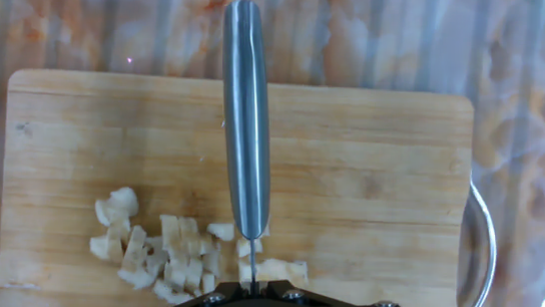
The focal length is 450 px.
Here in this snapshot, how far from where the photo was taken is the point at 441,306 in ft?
1.094

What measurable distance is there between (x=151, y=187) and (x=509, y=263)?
0.277 m

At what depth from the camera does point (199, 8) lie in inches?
13.72

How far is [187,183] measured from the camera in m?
0.327

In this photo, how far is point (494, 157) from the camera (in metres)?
0.353

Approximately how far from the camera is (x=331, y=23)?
351 mm

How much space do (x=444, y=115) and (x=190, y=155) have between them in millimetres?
187

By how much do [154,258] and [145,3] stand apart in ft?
0.627

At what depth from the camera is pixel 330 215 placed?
331 mm

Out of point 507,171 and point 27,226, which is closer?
point 27,226

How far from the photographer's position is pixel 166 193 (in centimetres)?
32.7

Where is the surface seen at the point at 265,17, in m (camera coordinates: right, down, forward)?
(-0.005, -0.103, 0.350)

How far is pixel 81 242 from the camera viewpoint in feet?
1.062

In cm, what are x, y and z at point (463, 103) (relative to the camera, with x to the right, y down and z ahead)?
(13.9, -3.6, 33.7)

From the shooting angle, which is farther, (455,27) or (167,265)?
(455,27)

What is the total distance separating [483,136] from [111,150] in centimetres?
27.9

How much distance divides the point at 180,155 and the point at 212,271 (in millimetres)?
87

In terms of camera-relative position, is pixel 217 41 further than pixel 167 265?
Yes

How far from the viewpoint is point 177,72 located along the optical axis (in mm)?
347

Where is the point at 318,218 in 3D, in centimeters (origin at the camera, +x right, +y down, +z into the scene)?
(3.3, 4.7, 33.0)

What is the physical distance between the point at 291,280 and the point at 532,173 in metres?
0.203
